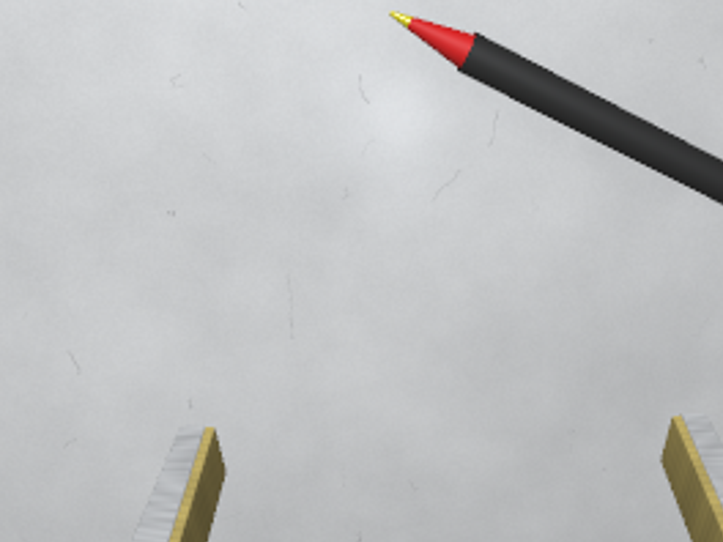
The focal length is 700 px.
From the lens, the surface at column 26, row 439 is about 0.190 m away.
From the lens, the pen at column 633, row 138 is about 0.168 m away.
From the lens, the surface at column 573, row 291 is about 0.186 m away.
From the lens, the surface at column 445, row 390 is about 0.191 m away.
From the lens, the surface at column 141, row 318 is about 0.184 m away.
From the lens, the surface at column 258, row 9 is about 0.170 m away.
